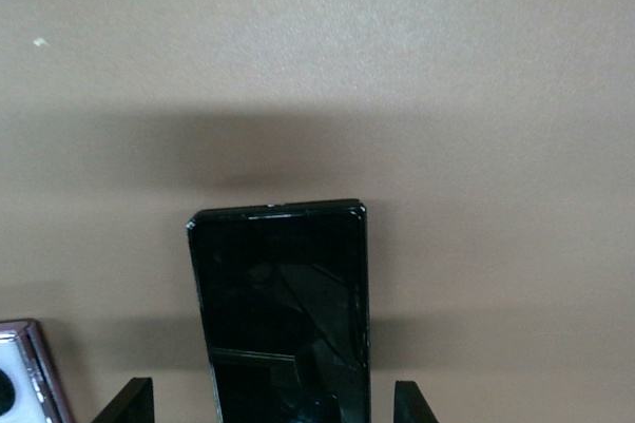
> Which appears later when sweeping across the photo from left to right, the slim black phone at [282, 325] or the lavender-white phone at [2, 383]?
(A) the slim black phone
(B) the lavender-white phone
(A)
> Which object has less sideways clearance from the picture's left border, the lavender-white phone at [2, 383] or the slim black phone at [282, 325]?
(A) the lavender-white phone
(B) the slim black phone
(A)
